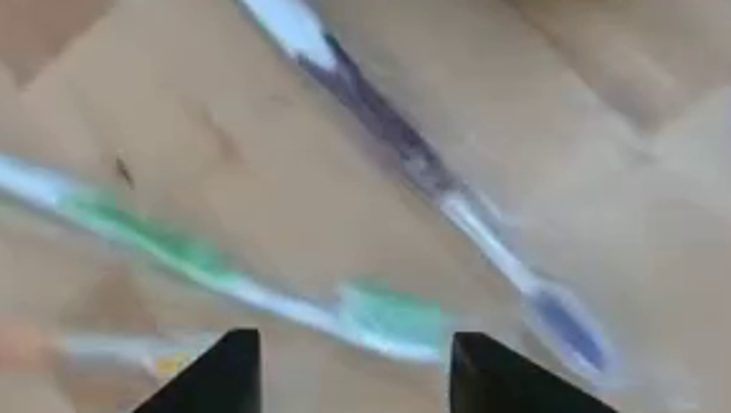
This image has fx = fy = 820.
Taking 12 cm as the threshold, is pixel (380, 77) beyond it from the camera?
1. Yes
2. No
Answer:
1
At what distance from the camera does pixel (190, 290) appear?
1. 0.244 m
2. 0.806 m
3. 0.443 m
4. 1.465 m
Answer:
1
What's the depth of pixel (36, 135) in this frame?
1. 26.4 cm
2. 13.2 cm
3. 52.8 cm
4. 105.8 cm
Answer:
1
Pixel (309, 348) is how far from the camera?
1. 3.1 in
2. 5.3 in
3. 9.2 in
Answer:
3
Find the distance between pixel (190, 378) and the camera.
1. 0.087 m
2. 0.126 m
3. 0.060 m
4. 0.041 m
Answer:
1
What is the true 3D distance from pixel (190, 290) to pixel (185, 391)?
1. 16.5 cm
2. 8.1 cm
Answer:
1
